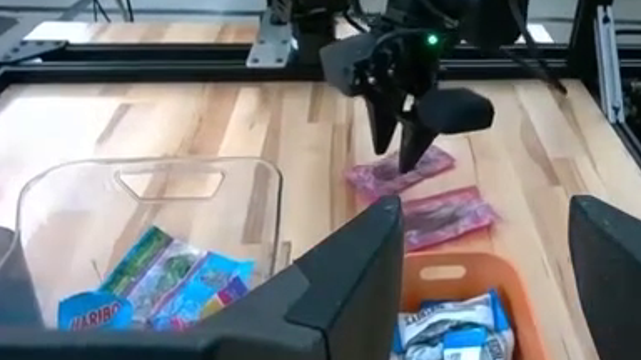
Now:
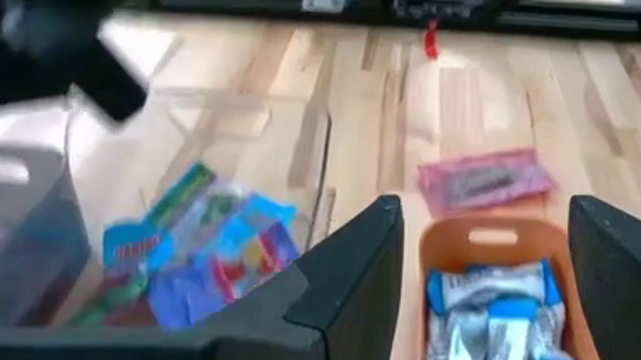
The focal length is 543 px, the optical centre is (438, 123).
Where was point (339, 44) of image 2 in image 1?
[285, 100]
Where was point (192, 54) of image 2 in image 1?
[137, 121]
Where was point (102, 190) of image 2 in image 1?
[53, 266]
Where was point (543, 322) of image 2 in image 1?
[493, 348]
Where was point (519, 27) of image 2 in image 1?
[457, 72]
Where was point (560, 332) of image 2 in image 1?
[510, 356]
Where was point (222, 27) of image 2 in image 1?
[167, 91]
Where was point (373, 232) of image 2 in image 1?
on the gripper
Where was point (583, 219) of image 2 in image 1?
on the gripper
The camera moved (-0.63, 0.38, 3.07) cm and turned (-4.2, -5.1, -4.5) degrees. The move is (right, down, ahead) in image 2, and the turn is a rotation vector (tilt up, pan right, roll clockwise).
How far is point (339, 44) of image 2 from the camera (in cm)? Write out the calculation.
In image 1: (285, 100)
Lens distortion: small
With the camera's turn undone = (285, 100) rotated by (4.2, 5.1, 4.5) degrees = (339, 51)
Shift in y = 51 - 44 = 7 px, too small to triangulate
Depth ~ 63.4 cm
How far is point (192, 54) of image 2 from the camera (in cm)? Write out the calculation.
In image 1: (137, 121)
Lens distortion: small
With the camera's turn undone = (137, 121) rotated by (4.2, 5.1, 4.5) degrees = (199, 61)
Shift in x = 199 - 192 = 7 px, too small to triangulate
Depth ~ 59.5 cm
